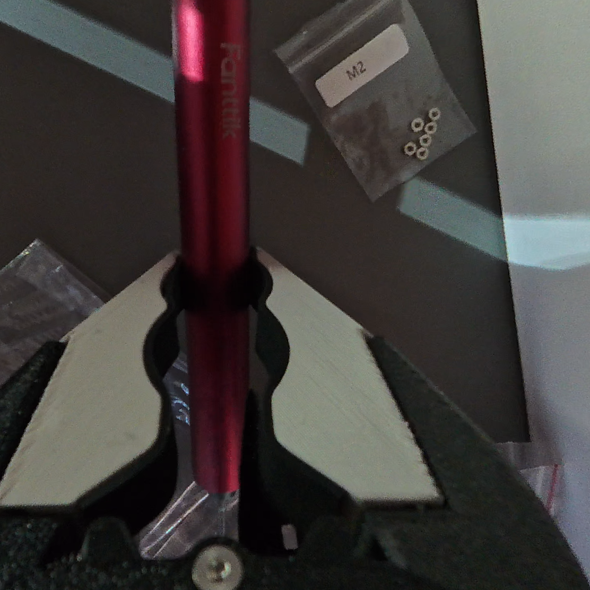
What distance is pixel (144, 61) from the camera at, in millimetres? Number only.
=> 139
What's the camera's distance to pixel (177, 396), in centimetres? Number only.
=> 15.7
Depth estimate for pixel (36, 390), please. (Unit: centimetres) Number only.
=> 7.4
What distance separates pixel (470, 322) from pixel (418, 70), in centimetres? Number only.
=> 8.9
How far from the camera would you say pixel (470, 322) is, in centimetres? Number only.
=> 16.9
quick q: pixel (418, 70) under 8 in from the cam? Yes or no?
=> Yes.
